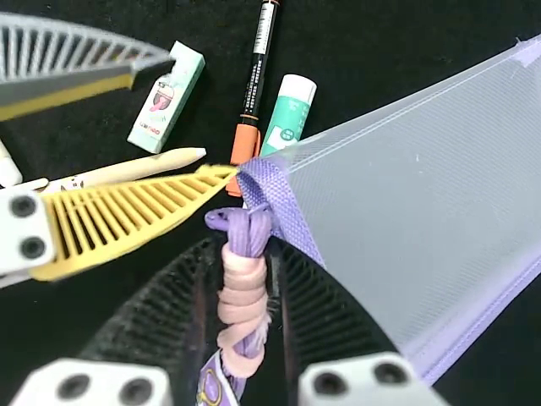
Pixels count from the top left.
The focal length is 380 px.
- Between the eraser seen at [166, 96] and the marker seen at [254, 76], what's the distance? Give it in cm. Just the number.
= 5.1
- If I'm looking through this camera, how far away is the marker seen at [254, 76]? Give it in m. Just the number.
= 0.220
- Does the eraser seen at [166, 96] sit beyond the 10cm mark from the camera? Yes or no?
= yes
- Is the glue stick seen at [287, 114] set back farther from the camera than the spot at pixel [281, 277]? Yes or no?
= yes
